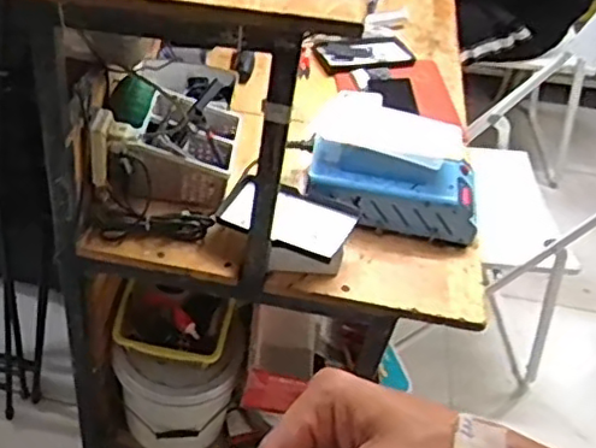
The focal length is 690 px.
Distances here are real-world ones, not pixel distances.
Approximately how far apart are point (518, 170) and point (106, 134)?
1.096m

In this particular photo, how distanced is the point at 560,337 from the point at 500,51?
0.708 metres

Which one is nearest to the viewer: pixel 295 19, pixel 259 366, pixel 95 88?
pixel 295 19

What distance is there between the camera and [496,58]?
1.918 m

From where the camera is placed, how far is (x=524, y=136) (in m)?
2.422

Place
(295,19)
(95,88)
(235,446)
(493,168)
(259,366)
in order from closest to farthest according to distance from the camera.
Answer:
(295,19) < (95,88) < (259,366) < (235,446) < (493,168)

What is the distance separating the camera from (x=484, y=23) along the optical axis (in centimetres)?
181.2

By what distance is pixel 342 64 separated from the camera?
1.352m

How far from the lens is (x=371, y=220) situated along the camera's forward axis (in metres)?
1.054

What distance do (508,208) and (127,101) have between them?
3.534 feet

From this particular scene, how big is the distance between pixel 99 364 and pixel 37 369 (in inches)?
15.65

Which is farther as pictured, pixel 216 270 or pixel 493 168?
pixel 493 168

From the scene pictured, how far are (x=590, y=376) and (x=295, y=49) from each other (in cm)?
128.3

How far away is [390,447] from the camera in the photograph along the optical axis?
33.7cm

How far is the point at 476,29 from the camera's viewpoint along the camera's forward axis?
183.0 cm

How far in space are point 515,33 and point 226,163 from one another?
3.578ft

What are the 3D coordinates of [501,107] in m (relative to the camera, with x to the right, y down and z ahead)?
(0.455, -0.269, 1.787)

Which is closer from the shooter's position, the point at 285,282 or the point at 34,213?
the point at 285,282

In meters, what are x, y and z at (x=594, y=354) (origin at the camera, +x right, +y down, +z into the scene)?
(0.652, 0.302, 1.764)

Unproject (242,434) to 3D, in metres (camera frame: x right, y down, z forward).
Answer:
(-0.112, 0.413, 1.359)

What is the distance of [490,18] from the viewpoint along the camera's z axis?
5.935 ft

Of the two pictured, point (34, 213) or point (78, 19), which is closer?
point (78, 19)

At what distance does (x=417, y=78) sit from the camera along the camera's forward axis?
52.50 inches
